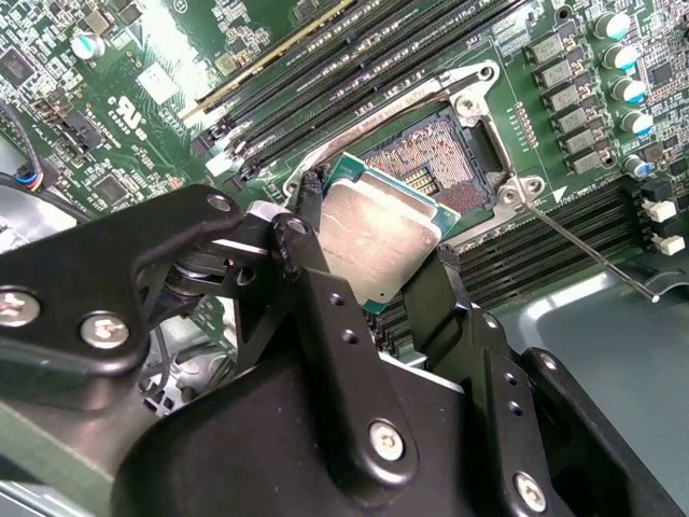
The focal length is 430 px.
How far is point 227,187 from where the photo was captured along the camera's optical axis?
197 millimetres

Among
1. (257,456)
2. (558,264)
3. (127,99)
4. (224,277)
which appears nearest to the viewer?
(257,456)

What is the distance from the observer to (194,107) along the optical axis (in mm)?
177

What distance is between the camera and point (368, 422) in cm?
6.5

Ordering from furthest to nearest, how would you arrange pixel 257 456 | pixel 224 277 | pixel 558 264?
pixel 558 264 > pixel 224 277 > pixel 257 456

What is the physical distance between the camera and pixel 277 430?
6.5cm

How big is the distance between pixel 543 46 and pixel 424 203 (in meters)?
0.076

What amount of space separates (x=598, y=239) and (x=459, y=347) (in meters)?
0.132

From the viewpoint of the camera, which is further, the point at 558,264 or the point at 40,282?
the point at 558,264

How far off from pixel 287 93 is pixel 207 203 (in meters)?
0.087

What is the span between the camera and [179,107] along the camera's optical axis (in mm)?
178

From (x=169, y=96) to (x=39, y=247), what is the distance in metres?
0.126

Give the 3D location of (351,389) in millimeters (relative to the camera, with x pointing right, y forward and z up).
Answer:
(1, 70, -22)

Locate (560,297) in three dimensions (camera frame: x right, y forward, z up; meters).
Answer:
(0.114, 0.222, -0.022)

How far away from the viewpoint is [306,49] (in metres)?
0.163

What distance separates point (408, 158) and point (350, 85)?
39 millimetres

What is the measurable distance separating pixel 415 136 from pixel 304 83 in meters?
0.050

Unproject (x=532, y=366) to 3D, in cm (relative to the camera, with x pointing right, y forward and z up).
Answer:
(4.9, 11.0, -2.9)

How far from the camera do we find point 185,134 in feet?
0.603

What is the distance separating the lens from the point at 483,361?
10.0cm

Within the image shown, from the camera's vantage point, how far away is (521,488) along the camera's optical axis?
6.8 centimetres

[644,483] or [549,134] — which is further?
[549,134]
